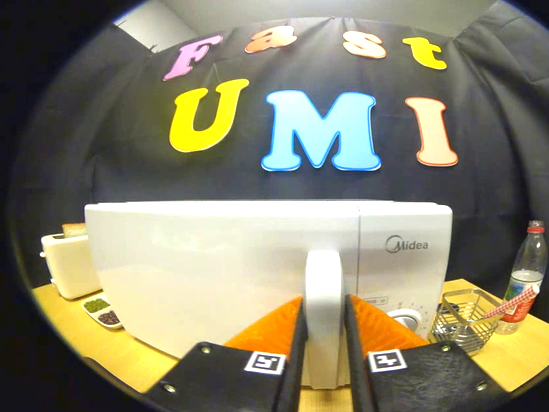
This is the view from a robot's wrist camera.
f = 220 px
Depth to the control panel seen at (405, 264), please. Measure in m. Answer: Looking through the camera, the control panel seen at (405, 264) is about 0.114 meters away.
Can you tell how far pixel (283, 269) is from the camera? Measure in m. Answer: In this image, the depth of pixel (283, 269) is roughly 0.131 meters.
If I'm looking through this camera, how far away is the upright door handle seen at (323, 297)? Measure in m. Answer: The upright door handle seen at (323, 297) is at a depth of 0.103 meters.
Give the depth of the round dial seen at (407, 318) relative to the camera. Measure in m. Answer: From the lens, the round dial seen at (407, 318) is about 0.109 meters away.
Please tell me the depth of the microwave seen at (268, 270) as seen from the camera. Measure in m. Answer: The z-distance from the camera to the microwave seen at (268, 270) is 0.133 meters.
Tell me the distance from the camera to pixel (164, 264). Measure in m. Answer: Pixel (164, 264) has a depth from the camera of 0.154 meters.
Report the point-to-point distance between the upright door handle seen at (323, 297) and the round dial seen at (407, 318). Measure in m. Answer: The upright door handle seen at (323, 297) and the round dial seen at (407, 318) are 0.073 meters apart.
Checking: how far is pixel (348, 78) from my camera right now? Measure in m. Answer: By my estimate, pixel (348, 78) is 0.583 meters from the camera.
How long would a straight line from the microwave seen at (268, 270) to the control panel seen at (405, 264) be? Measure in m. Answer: From the microwave seen at (268, 270) to the control panel seen at (405, 264) it is 0.090 meters.
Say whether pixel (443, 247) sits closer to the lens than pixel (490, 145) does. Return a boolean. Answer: true
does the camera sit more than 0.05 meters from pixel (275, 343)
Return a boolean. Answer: true
